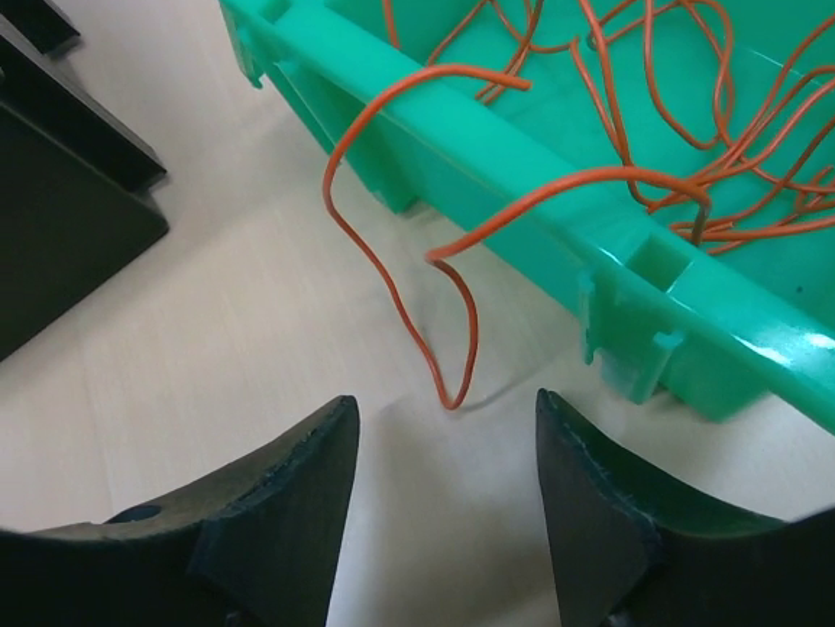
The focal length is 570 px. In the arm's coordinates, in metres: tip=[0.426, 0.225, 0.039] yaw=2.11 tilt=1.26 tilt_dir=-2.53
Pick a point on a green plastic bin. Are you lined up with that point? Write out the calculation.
Green plastic bin: pixel (651, 291)
Where the gripper would land if lowered straight down: (457, 420)
Gap right in the picture: about 0.047 m
Gap up in the picture: about -0.001 m
Picture right, in the arm's axes = (cos(yaw), sin(yaw)) = (cos(2.11), sin(2.11)) = (-0.513, 0.858)
Picture up, in the arm's axes = (-sin(yaw), cos(yaw)) = (-0.858, -0.513)
Move = gap right * picture right + gap up * picture up = 0.047 * (-0.513, 0.858) + (-0.001) * (-0.858, -0.513) = (-0.023, 0.041) m
Target = tip + move = (0.426, 0.225) + (-0.023, 0.041) = (0.403, 0.266) m
Length of the move = sqrt((-0.023)^2 + 0.041^2) = 0.047 m
Lined up (within 0.02 m)? 0.047 >= 0.02, so no
